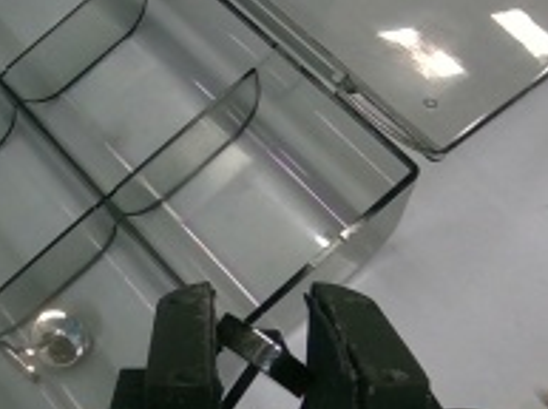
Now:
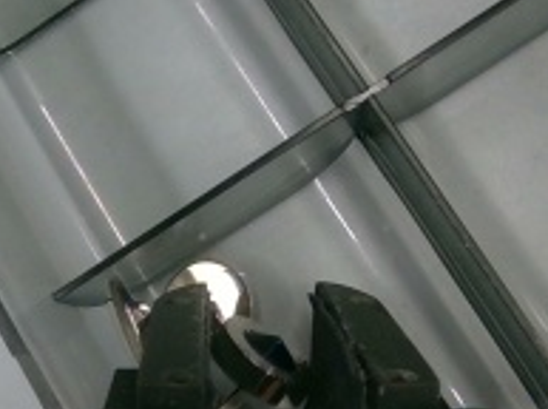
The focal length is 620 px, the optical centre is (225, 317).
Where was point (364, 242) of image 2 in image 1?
[136, 283]
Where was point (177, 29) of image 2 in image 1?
[22, 182]
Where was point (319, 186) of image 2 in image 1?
[108, 258]
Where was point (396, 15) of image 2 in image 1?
[141, 157]
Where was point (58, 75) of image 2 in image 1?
out of view
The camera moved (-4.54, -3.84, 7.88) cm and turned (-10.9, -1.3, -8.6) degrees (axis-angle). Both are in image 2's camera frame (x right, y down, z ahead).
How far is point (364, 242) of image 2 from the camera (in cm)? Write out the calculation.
Same point in image 1: (136, 283)
Lens distortion: small
With the camera's turn undone = (136, 283) rotated by (10.9, 1.3, 8.6) degrees = (163, 150)
Shift in x = 163 - 364 = -201 px
Pixels from centre = 163 - 225 = -62 px
Depth = (focal length · move right - pixels from centre · move ahead) / shift = (620 · (-4.54) - (-62) · 7.88) / (-201) = (-2814.8 - (-488.56)) / (-201) = -2326.24 / (-201) = 11.6 cm
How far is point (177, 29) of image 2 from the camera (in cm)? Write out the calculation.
Same point in image 1: (22, 182)
Lens distortion: small
With the camera's turn undone = (22, 182) rotated by (10.9, 1.3, 8.6) degrees = (57, 23)
Shift in x = 57 - 177 = -120 px
Pixels from centre = 57 - 225 = -168 px
Depth = (focal length · move right - pixels from centre · move ahead) / shift = (620 · (-4.54) - (-168) · 7.88) / (-120) = (-2814.8 - (-1323.84)) / (-120) = -1490.96 / (-120) = 12.4 cm
